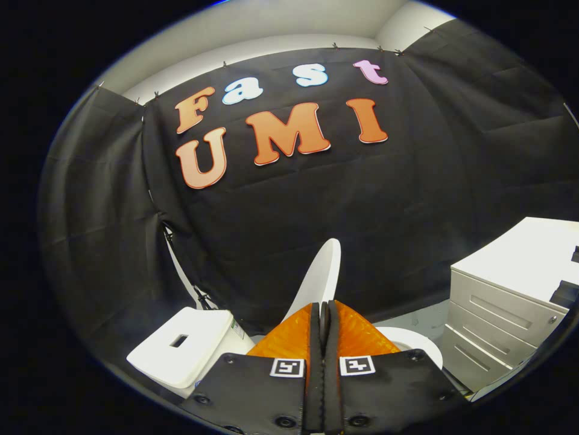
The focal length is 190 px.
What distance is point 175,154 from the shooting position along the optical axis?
987 millimetres

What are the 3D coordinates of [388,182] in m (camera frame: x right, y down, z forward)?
(0.477, -0.200, 0.852)

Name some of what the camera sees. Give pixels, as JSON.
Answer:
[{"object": "small square marker", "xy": [287, 367]}, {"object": "light grey drawer cabinet", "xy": [504, 308]}, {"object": "white toilet lid", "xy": [317, 275]}, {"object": "white cistern", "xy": [184, 347]}, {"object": "white toilet seat", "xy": [414, 344]}]

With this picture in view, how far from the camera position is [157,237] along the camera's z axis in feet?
3.357

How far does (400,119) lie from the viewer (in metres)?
0.789

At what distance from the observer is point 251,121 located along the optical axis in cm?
88.3

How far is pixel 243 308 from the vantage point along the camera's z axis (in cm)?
113.2

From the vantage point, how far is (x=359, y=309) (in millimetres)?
1006

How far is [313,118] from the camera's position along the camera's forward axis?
84.3 cm

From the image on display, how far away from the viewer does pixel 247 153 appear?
3.042 ft

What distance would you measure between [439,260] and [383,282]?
0.402 meters

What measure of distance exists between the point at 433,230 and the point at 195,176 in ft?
4.559

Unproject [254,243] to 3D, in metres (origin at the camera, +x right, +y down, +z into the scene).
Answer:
(-0.183, 0.151, 0.997)

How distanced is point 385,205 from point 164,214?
1.275m

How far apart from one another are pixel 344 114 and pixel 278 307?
1.309m
